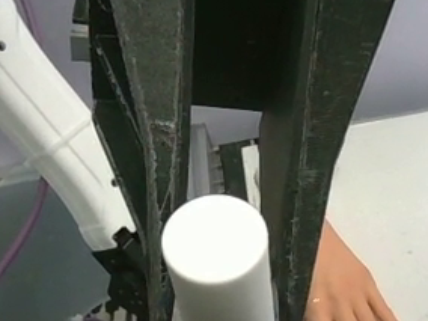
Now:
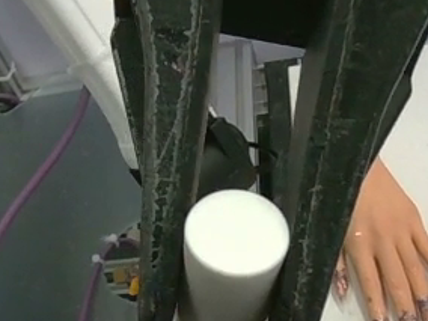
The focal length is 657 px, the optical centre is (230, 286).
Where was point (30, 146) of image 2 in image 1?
out of view
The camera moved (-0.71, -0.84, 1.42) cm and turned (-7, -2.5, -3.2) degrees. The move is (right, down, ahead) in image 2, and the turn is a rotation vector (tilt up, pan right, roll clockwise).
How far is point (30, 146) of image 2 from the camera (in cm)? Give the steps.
In image 1: out of view, so can't triangulate
Depth by eye ≈ 73.6 cm
